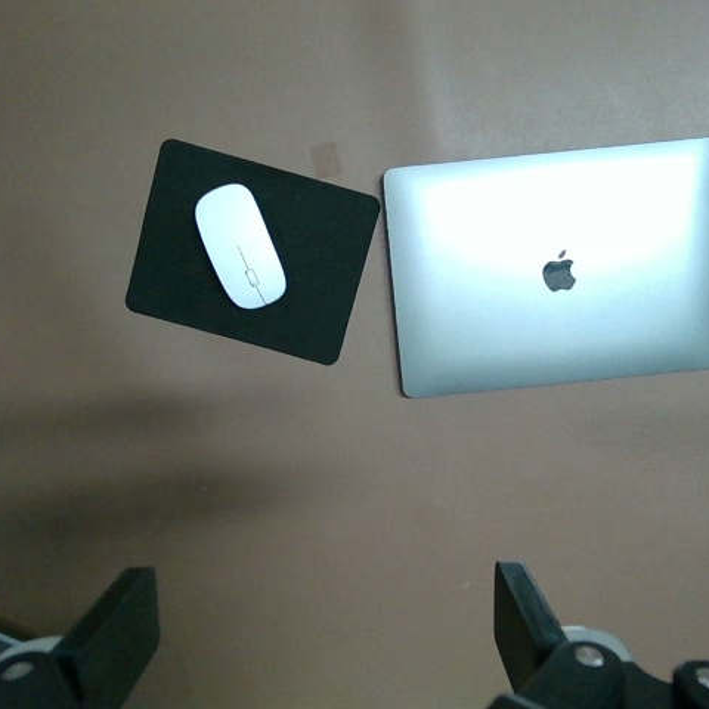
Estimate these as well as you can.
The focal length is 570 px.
If the hand keeps moving straight where it points, how far until the fingertips are level with the laptop, in centimetres? No need to be exact. Number only.
37
How far to the left or right of where the gripper is pointing is the laptop, in centimetres? No need to be exact. Number only. Positive means right.
19
